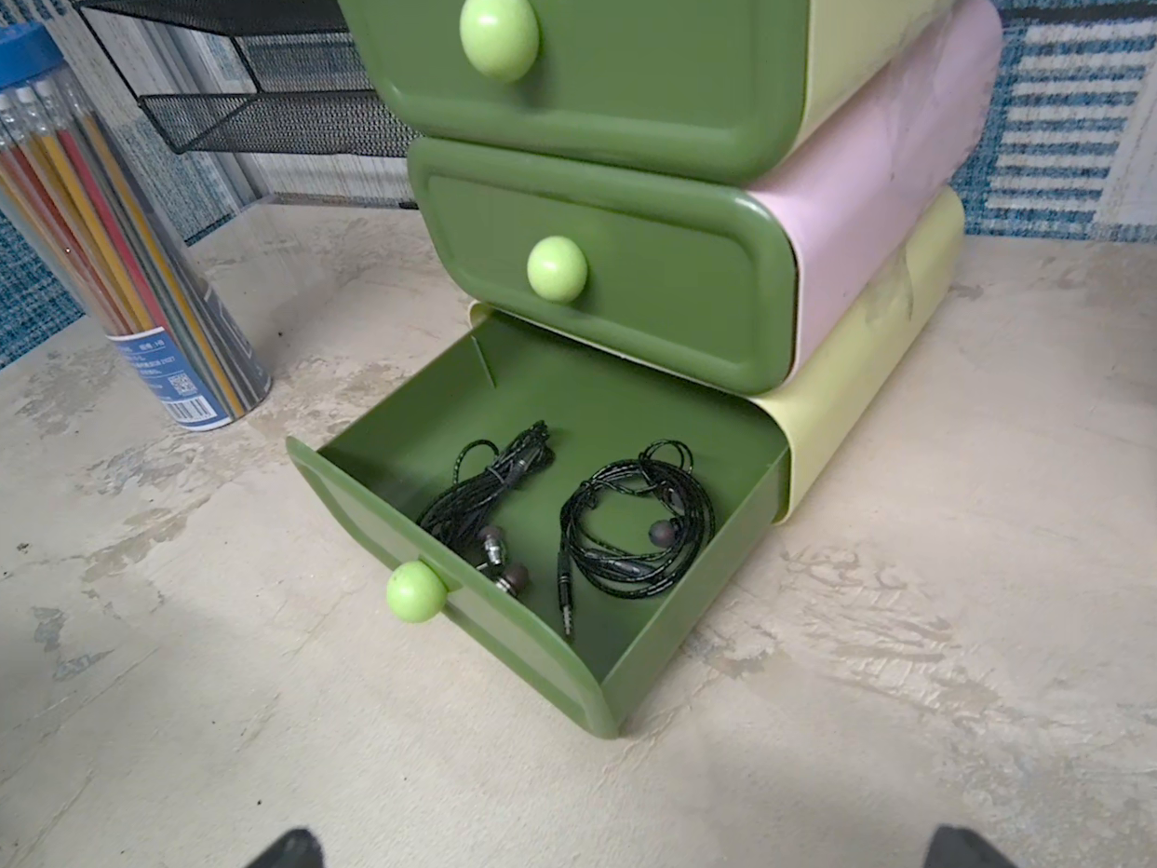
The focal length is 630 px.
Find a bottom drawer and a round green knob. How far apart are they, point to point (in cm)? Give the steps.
Bottom drawer: at (517, 374), depth ~ 39.1 cm
Round green knob: at (498, 25), depth ~ 19.3 cm
Gap across the image ~ 6.7 cm
Depth gap = 39.1 - 19.3 = 19.8 cm
Total distance = sqrt(gap across the image**2 + depth gap**2) = sqrt(6.7**2 + 19.8**2) = 20.9 cm
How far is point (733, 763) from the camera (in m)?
0.238
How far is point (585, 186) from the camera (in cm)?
23.1
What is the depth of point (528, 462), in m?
0.346
